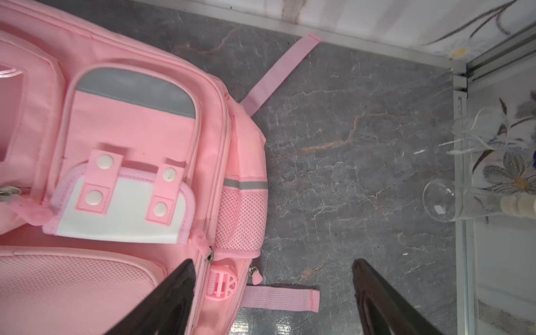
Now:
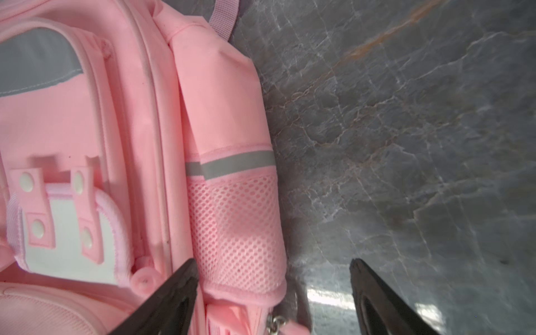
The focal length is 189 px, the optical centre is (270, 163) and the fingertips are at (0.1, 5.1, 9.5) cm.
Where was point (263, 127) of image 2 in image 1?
[265, 169]
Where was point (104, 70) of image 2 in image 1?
[201, 120]
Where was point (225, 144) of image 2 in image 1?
[255, 175]
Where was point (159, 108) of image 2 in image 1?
[224, 148]
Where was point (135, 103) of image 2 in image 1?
[210, 141]
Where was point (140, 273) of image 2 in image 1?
[198, 232]
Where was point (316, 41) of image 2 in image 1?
[292, 138]
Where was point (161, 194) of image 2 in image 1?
[213, 192]
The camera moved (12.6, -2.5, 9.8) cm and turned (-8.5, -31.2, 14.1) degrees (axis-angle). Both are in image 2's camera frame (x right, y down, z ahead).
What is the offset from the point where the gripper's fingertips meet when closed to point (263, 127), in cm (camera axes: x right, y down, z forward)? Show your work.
Same point in image 1: (265, 169)
Lens distortion: small
With the camera's turn undone = (265, 169) rotated by (8.5, 31.2, -14.1) degrees = (375, 126)
Shift in x = 375 − 263 = 112 px
Pixels from centre = 375 − 270 = 105 px
Depth = (focal length × move right − pixels from centre × move ahead) ÷ shift = (189 × 12.6 − 105 × 9.8) ÷ 112 = (2381.4 − 1029) ÷ 112 = 1352.4 ÷ 112 = 12.1 cm
Right of the camera = (x − centre x) × depth ÷ focal length = (263 − 270) × 12.1 ÷ 189 = -0.4 cm
Down from the camera = (y − centre y) × depth ÷ focal length = (127 − 163) × 12.1 ÷ 189 = -2.3 cm
From the fingertips = (right, down, depth) − fingertips = (-0.4, -2.3, 12.1) − (0.1, 5.1, 9.5) = (-0.5, -7.4, 2.6) cm
Between the fingers? no
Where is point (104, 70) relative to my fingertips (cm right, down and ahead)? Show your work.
Same point in image 1: (201, 120)
Lens distortion: small
With the camera's turn undone = (201, 120) rotated by (8.5, 31.2, -14.1) degrees = (294, 98)
Shift in x = 294 − 104 = 190 px
Pixels from centre = 294 − 270 = 24 px
Depth = (focal length × move right − pixels from centre × move ahead) ÷ shift = (189 × 12.6 − 24 × 9.8) ÷ 190 = (2381.4 − 235.2) ÷ 190 = 2146.2 ÷ 190 = 11.3 cm
Right of the camera ≈ -10.0 cm
Down from the camera ≈ -5.2 cm
From the fingertips = (right, down, depth) − fingertips = (-10.0, -5.2, 11.3) − (0.1, 5.1, 9.5) = (-10.1, -10.3, 1.8) cm
Between the fingers? no
